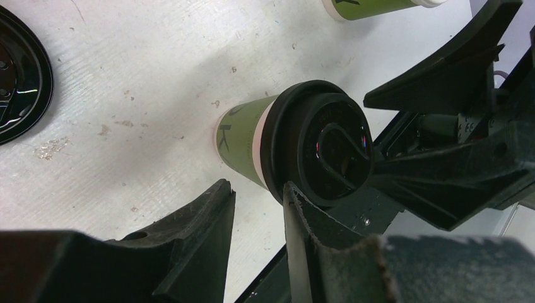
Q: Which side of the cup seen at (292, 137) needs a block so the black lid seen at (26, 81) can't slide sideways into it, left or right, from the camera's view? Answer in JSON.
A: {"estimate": "left"}
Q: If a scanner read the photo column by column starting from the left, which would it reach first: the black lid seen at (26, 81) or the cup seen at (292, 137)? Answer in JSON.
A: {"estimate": "the black lid"}
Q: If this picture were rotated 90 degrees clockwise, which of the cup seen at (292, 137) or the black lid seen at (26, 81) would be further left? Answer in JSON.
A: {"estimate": "the cup"}
